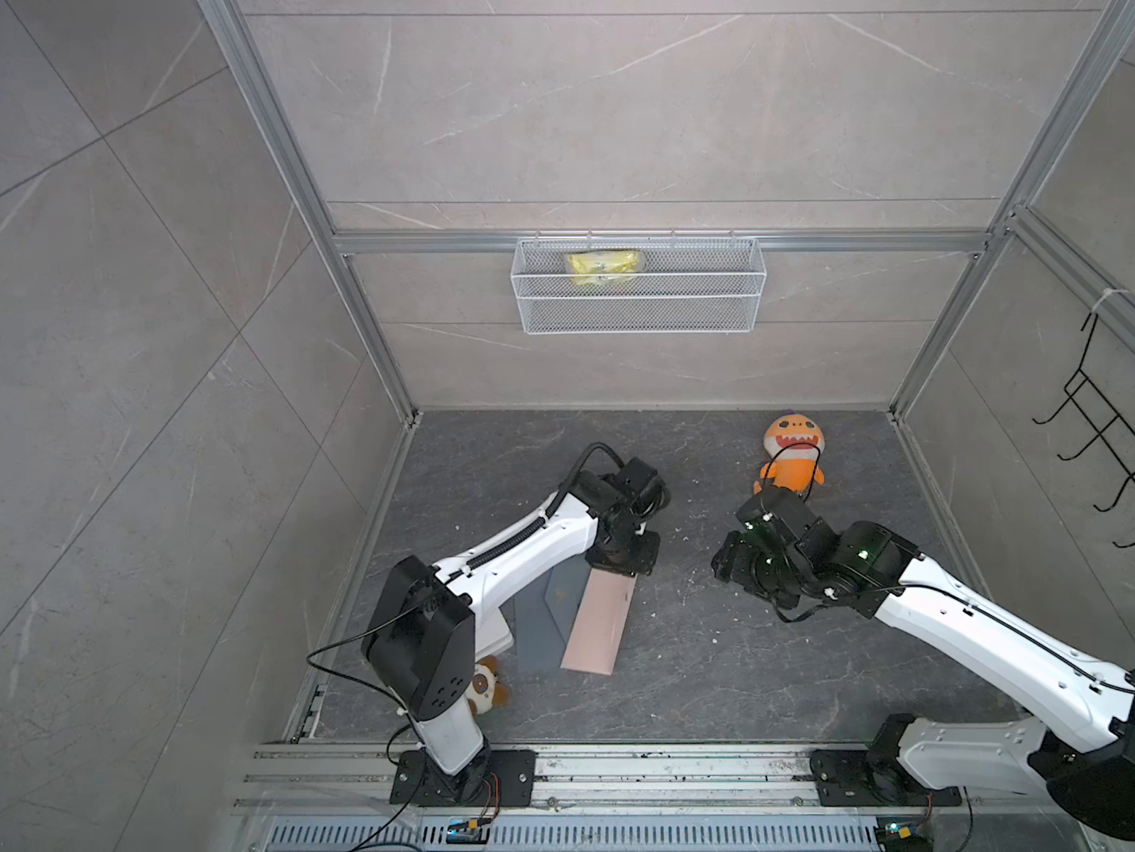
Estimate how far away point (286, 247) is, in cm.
84.3
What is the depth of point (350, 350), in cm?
104.1
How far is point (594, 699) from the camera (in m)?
0.823
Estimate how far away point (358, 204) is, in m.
0.903
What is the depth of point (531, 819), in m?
0.725
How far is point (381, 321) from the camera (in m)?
1.092
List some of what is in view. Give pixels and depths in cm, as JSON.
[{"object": "aluminium rail base", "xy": [291, 798], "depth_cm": 74.7}, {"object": "yellow packet in basket", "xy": [606, 269], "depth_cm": 85.3}]
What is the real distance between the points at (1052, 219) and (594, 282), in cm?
75.8
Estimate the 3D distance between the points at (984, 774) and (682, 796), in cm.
39.0
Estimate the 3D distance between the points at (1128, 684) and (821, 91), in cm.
81.4
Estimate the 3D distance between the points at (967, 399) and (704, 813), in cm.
89.0
